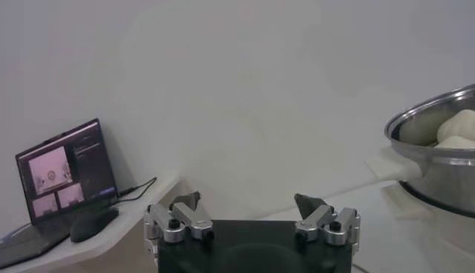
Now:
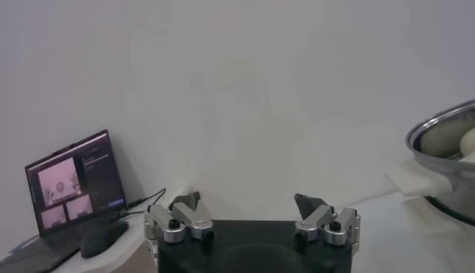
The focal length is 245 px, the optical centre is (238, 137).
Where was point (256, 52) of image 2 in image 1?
[246, 42]
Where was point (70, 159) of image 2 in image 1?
[61, 147]
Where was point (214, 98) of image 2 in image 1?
[205, 88]
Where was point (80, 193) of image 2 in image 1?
[71, 181]
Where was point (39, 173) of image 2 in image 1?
[30, 161]
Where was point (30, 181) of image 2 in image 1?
[21, 169]
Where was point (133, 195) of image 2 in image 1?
[124, 183]
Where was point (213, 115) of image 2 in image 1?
[203, 105]
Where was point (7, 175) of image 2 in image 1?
out of view
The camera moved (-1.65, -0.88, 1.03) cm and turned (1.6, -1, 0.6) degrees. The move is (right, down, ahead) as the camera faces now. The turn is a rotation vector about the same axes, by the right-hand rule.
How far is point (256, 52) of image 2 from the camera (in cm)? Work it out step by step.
Match in image 1: (246, 42)
Lens distortion: small
Corrected for the turn = (246, 42) rotated by (-1.6, 1, -0.6) degrees = (249, 50)
Parallax in x = 249 - 256 = -7 px, too small to triangulate
Depth ≈ 64.3 cm
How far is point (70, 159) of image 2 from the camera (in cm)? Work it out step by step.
Match in image 1: (61, 147)
Lens distortion: small
Corrected for the turn = (61, 147) rotated by (-1.6, 1, -0.6) degrees = (67, 156)
Parallax in x = 67 - 70 = -3 px, too small to triangulate
Depth ≈ 78.1 cm
